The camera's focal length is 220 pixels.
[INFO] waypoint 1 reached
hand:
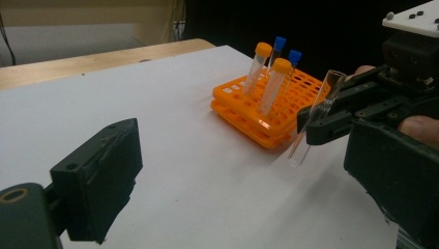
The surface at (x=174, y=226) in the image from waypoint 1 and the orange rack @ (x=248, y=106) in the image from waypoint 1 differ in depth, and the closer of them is the surface at (x=174, y=226) in the image from waypoint 1.
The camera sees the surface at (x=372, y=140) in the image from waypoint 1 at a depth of 8.1 cm.
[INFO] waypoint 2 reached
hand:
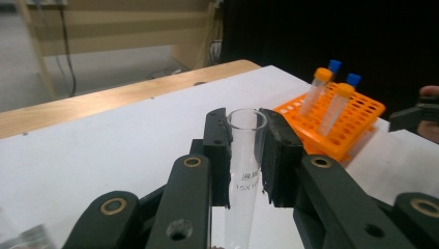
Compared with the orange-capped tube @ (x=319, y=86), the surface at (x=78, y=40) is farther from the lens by 95.6 cm.
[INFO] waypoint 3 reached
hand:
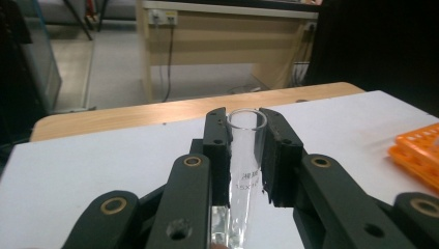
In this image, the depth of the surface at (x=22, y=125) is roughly 114.3 cm.
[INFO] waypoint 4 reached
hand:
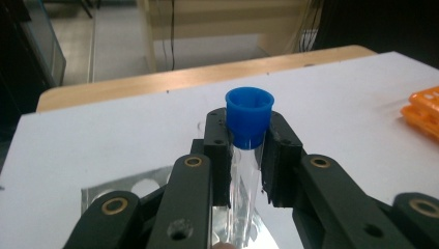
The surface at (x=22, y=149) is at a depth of 25.8 cm.
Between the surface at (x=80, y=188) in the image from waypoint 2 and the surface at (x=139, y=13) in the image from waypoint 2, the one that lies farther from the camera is the surface at (x=139, y=13) in the image from waypoint 2.
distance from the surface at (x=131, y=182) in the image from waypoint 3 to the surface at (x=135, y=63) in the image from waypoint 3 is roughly 235.1 cm
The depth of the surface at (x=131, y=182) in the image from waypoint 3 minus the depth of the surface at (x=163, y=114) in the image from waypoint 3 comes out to -16.2 cm.
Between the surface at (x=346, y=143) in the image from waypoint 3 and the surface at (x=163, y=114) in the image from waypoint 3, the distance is 33.7 cm.
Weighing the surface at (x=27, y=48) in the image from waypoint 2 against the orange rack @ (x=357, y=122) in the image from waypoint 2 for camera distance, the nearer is the orange rack @ (x=357, y=122) in the image from waypoint 2.
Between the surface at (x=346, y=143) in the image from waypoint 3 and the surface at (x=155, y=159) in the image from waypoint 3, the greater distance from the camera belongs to the surface at (x=346, y=143) in the image from waypoint 3.
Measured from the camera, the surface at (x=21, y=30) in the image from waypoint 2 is 233.8 cm away.
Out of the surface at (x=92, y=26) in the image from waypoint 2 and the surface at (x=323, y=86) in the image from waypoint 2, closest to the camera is the surface at (x=323, y=86) in the image from waypoint 2.
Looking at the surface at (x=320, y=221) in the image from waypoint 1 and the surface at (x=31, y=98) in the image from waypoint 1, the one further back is the surface at (x=31, y=98) in the image from waypoint 1.
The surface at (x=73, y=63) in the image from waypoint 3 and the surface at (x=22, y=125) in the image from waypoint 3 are 129.0 cm apart.
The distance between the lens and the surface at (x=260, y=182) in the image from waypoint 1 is 28.8 cm.
